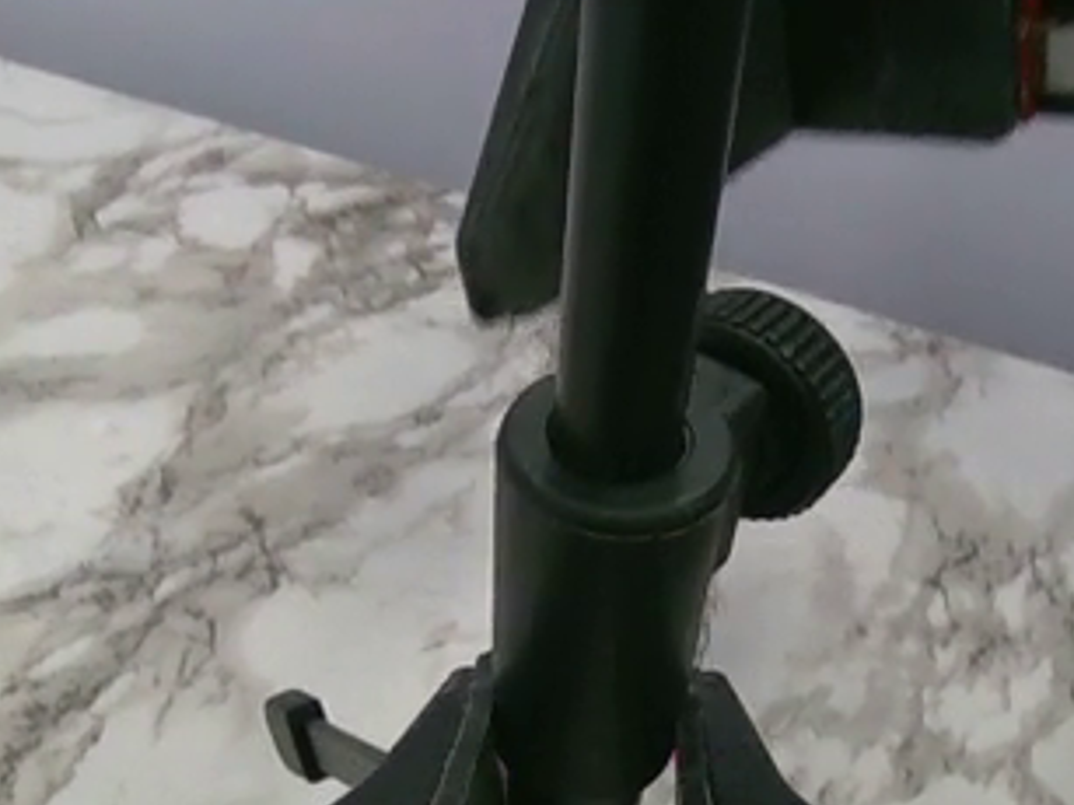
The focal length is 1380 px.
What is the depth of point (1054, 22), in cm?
20.0
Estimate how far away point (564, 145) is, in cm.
17.6
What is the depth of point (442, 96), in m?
0.606
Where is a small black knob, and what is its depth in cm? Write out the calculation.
Position in the image: (757, 334)
Endpoints: (760, 292), (814, 498)
Size in the image = √((814 − 760)² + (498 − 292)²) = 213 px
Physical size ≈ 2.0 cm
Distance = focal length × physical size / size in the image = 1380 × 2.0 / 213 = 13.0 cm
